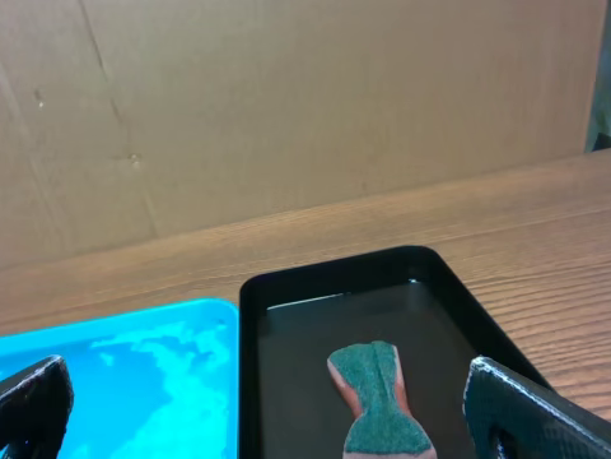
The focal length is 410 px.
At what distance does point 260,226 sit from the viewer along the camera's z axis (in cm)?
60.4

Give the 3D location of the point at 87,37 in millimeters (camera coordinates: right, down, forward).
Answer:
(-284, -250, 509)

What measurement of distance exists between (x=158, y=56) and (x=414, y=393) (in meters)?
0.496

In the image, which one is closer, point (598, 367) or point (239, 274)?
point (598, 367)

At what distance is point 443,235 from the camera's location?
0.504 m

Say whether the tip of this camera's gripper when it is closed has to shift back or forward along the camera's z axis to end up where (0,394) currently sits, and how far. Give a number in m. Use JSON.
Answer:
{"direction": "back", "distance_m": 0.027}

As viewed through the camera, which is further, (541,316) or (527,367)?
(541,316)

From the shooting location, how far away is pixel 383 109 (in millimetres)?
595

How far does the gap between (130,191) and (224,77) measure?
0.220 metres

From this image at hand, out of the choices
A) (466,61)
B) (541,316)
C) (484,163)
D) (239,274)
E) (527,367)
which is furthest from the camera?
(484,163)

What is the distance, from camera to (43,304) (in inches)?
19.66

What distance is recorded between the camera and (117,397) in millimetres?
337

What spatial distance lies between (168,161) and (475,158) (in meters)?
0.456

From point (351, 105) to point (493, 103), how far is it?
0.203 m

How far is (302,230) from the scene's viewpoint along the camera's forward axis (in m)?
0.575

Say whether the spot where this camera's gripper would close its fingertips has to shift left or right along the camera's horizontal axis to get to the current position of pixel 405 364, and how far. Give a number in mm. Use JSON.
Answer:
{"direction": "right", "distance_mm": 86}

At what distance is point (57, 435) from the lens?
0.279ft

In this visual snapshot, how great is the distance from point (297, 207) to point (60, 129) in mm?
360

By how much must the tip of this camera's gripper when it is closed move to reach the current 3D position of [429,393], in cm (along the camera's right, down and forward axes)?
(9.7, 8.2, 20.8)

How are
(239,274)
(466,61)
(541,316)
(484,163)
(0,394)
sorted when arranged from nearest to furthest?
(0,394), (541,316), (239,274), (466,61), (484,163)

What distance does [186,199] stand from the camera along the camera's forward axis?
614 mm

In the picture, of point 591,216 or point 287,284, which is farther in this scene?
point 591,216

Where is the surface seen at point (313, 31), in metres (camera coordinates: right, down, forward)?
(0.010, -0.260, 0.542)

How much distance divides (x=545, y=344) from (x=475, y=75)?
0.399 meters

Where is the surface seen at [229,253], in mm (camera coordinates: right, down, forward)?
(-102, 31, 544)

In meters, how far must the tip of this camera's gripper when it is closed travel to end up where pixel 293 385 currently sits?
0.245

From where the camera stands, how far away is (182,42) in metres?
0.527
